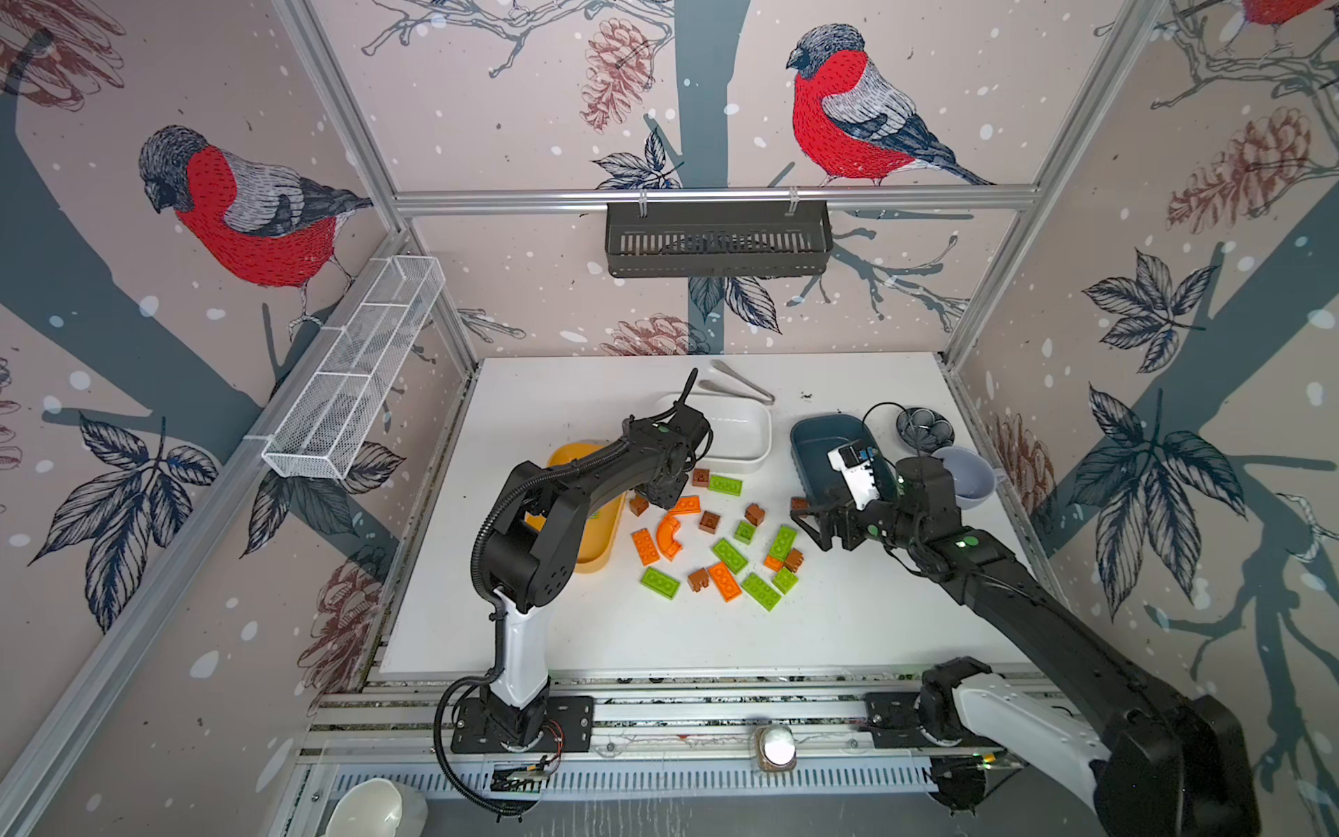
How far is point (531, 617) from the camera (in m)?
0.541
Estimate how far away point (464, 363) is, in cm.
126.2
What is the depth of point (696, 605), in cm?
86.8
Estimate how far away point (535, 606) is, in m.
0.533
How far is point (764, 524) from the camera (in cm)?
96.1
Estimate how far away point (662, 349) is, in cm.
128.3
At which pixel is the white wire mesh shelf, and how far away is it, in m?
(352, 365), 0.806 m
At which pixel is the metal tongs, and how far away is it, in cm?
(732, 381), 121.4 cm
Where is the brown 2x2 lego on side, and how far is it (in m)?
(753, 514), 0.951 m
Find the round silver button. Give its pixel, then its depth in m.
(776, 744), 0.635 m
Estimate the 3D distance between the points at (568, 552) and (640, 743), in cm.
39.2
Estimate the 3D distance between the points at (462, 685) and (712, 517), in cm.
47.2
